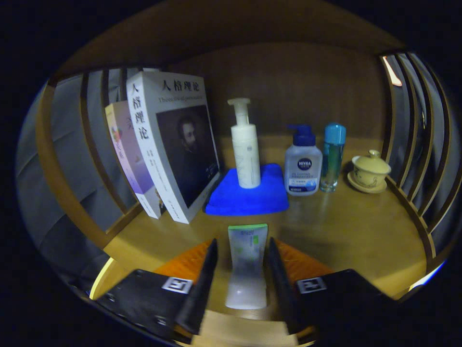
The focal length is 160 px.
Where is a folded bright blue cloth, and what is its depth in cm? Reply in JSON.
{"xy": [247, 197], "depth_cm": 25.0}
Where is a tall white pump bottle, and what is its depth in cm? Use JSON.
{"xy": [244, 144], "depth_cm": 25.0}
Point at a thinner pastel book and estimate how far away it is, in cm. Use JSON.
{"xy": [130, 154], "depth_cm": 18.8}
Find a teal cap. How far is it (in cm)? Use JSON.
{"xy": [335, 134], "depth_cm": 20.6}
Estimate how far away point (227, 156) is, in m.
0.372
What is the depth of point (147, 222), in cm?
24.2
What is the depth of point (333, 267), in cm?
13.6
